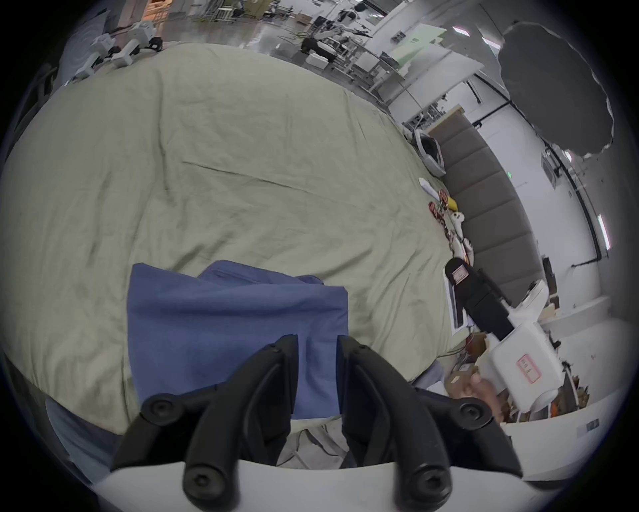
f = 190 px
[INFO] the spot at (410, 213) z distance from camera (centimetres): 49
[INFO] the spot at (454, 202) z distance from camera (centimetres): 74
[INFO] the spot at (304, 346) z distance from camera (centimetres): 22
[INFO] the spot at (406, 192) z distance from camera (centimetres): 52
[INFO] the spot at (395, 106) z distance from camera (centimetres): 232
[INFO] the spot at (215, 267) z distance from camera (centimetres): 20
